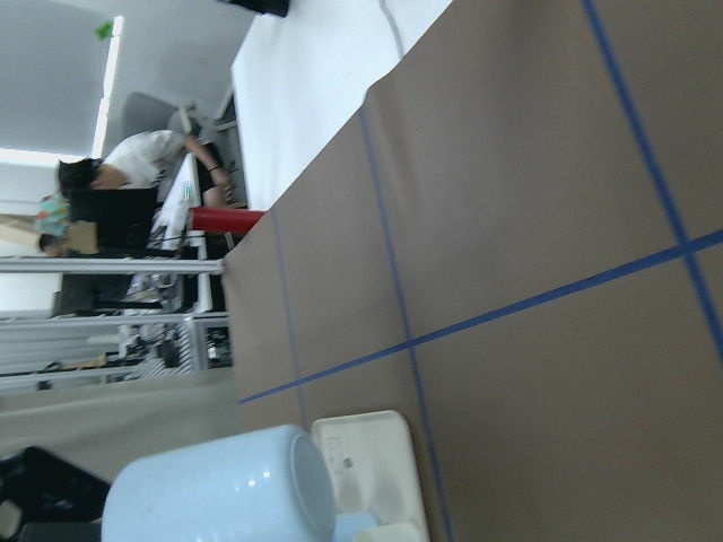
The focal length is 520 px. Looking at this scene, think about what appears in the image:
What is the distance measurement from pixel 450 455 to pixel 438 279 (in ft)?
0.757

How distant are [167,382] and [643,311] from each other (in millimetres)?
1721

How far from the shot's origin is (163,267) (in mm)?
1390

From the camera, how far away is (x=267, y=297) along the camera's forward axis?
1.217 meters

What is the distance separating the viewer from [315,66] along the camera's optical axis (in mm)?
1222

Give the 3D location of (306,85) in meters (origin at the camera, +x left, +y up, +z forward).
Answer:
(0.136, 0.445, 1.262)

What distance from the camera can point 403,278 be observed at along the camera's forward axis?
0.766 meters

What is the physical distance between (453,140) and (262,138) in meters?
0.950

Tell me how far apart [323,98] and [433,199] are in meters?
0.594

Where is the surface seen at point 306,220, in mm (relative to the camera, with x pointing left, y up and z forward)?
(112, 97, 1040)

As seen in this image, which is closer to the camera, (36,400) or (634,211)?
(634,211)

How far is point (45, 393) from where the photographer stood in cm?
167.4

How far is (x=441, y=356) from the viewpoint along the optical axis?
696 mm

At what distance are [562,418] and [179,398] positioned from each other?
160.7cm

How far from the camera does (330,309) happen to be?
3.135 ft

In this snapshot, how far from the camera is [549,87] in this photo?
0.549 m

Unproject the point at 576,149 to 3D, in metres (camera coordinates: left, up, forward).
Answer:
(-0.214, 0.120, 0.522)

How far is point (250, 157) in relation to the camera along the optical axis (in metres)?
1.590

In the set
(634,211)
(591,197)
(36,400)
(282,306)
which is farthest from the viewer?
(36,400)

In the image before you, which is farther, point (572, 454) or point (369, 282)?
point (369, 282)

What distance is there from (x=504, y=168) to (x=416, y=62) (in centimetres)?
23.8

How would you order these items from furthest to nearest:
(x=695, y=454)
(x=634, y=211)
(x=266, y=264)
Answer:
(x=266, y=264), (x=634, y=211), (x=695, y=454)

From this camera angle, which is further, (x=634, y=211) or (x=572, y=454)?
(x=572, y=454)
